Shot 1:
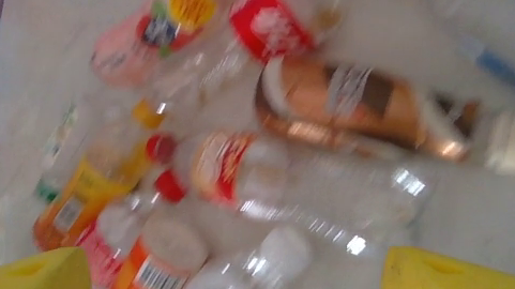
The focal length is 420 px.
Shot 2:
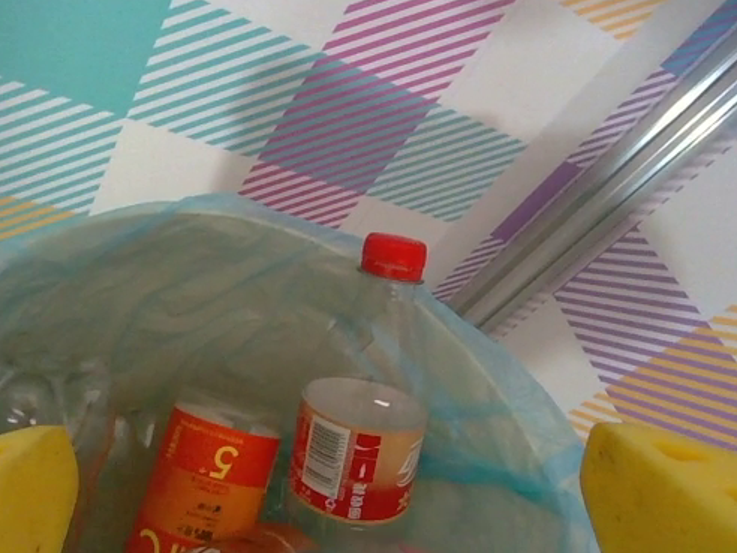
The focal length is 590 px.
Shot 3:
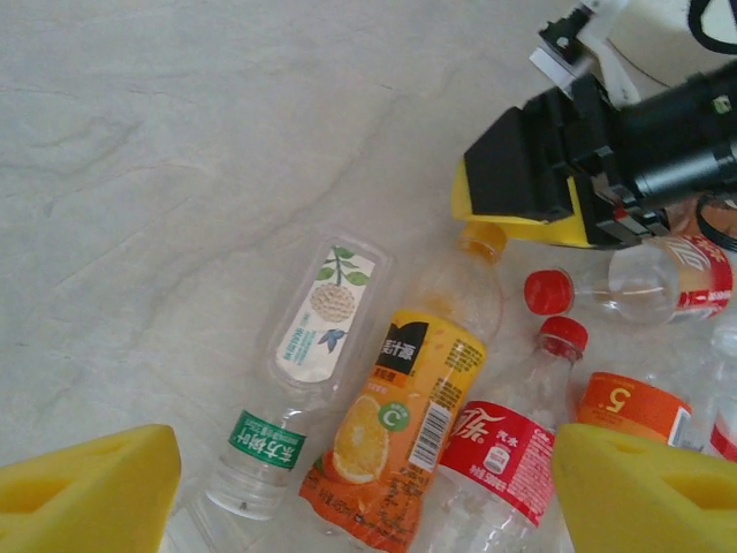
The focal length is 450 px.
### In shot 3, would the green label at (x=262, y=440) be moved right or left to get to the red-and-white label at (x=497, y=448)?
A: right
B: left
A

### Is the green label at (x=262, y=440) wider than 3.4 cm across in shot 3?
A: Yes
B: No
B

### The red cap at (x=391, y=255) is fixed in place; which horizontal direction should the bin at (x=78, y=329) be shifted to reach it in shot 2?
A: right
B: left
A

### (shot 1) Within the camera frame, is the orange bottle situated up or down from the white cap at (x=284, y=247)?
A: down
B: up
B

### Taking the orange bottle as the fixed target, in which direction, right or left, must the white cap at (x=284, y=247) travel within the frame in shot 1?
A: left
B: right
A

